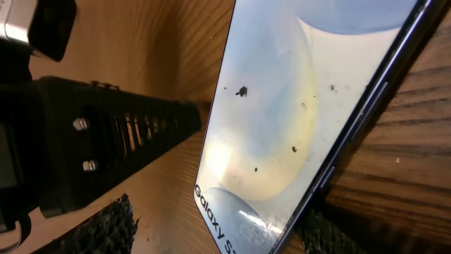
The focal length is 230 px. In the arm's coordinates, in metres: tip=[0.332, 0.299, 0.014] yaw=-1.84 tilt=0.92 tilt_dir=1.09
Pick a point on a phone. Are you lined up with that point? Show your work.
Phone: at (318, 53)
Where the gripper would land if lowered vertically: (264, 190)
Error right in the picture ≈ 0.020 m
Error up in the picture ≈ 0.063 m
Picture right, in the arm's axes = (cos(yaw), sin(yaw)) = (cos(-1.84), sin(-1.84)) = (-0.266, -0.964)
Picture up, in the arm's axes = (-sin(yaw), cos(yaw)) = (0.964, -0.266)
Move = error right × picture right + error up × picture up = 0.020 × (-0.266, -0.964) + 0.063 × (0.964, -0.266) = (0.055, -0.036) m
Target = tip + move = (0.332, 0.299) + (0.055, -0.036) = (0.387, 0.263) m
Length of the move = √(0.055² + (-0.036)²) = 0.066 m
Lined up (within 0.02 m)? 0.066 ≥ 0.02, so no
